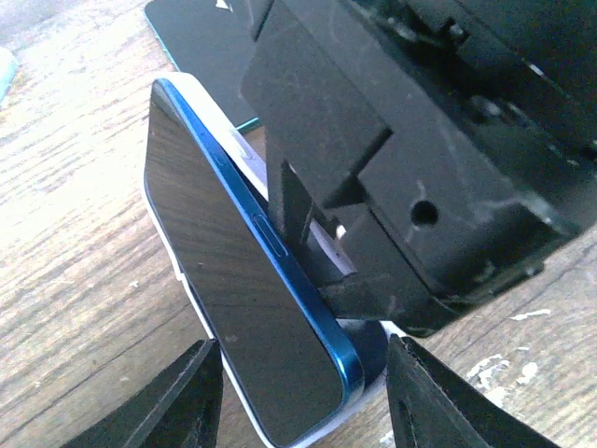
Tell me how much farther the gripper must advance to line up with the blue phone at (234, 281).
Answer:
Approximately 3.7cm.
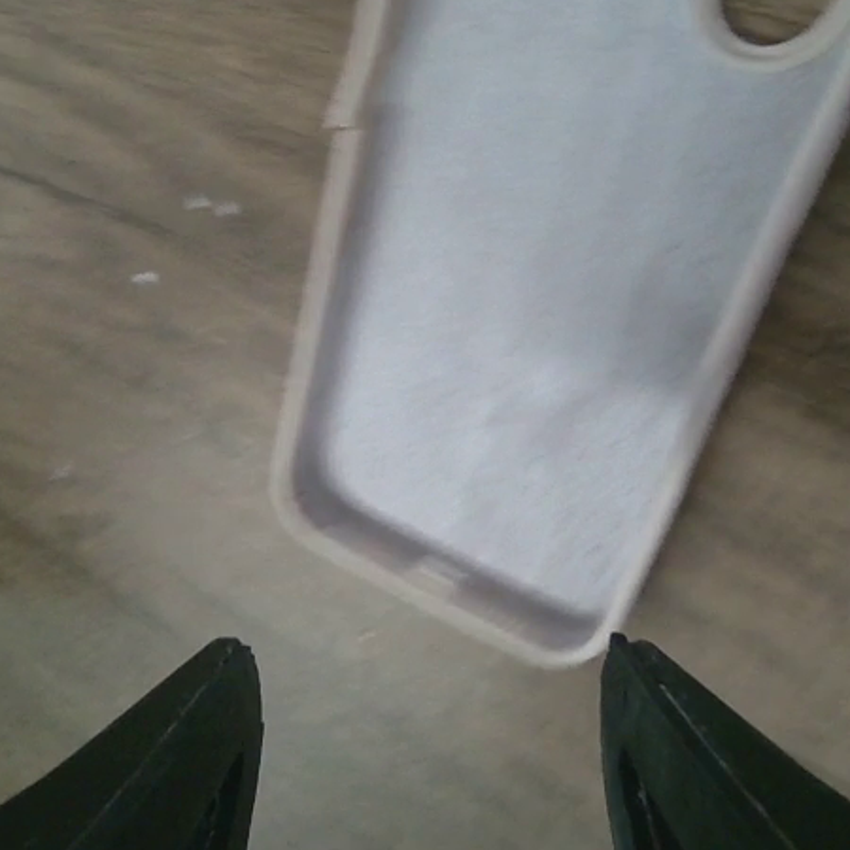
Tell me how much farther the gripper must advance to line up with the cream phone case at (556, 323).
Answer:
Approximately 5.6cm.
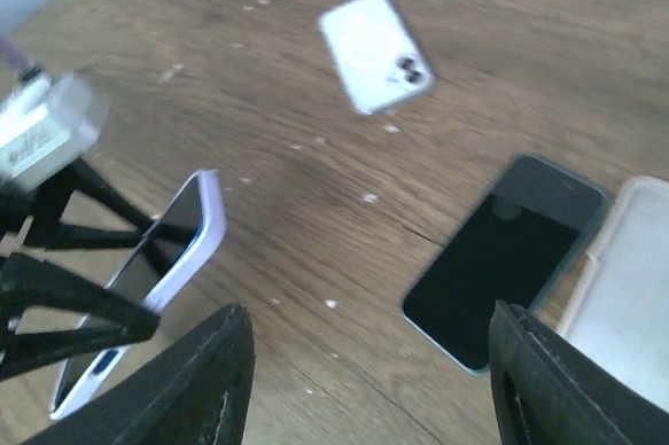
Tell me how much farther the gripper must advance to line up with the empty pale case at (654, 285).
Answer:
Approximately 14.3cm.
